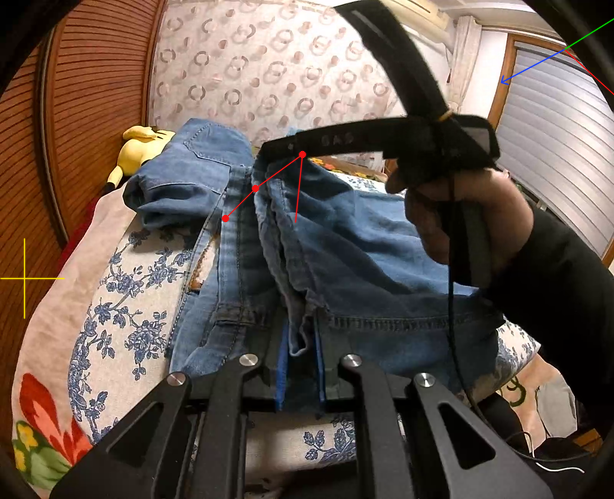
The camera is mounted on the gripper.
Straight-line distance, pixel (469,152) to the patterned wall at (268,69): 2063 mm.
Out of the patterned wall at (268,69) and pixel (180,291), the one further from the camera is the patterned wall at (268,69).
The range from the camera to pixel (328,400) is 63 mm.
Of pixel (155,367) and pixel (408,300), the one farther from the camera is pixel (408,300).
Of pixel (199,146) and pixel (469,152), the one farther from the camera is pixel (199,146).
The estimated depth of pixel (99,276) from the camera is 414 mm.
